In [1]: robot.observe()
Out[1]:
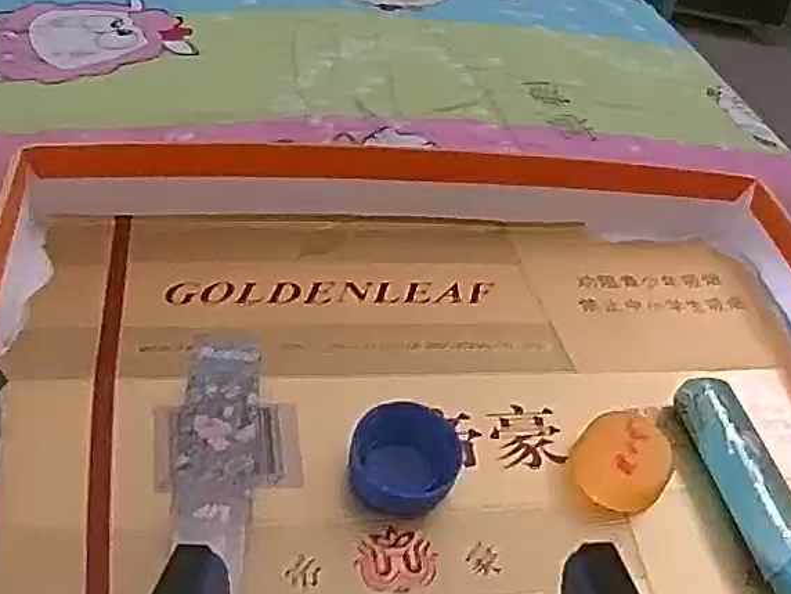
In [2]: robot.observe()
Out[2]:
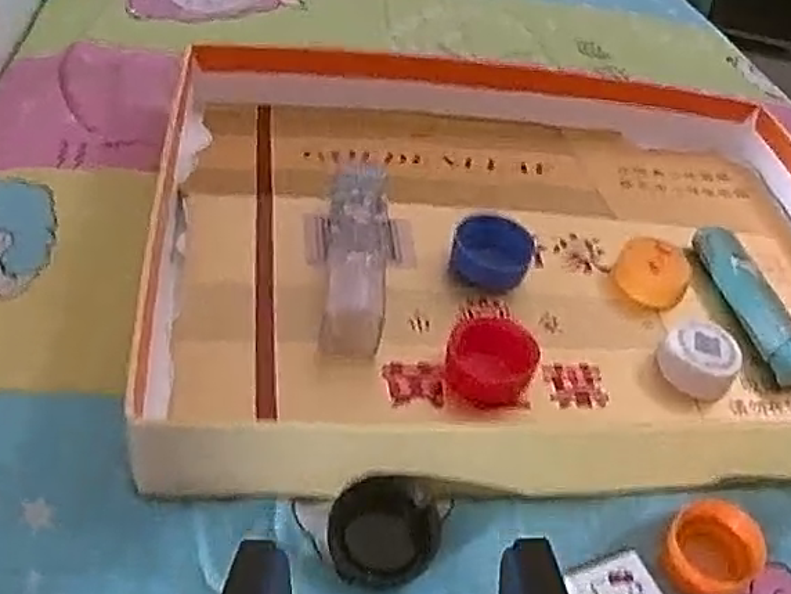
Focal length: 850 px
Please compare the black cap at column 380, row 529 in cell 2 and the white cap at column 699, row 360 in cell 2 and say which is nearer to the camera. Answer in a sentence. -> For the black cap at column 380, row 529 in cell 2 versus the white cap at column 699, row 360 in cell 2, closer to the camera is the black cap.
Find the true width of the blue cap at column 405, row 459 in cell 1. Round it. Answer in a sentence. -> For the blue cap at column 405, row 459 in cell 1, the width is 3cm.
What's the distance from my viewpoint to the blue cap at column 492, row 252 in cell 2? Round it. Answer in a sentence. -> The z-distance from the camera to the blue cap at column 492, row 252 in cell 2 is 32cm.
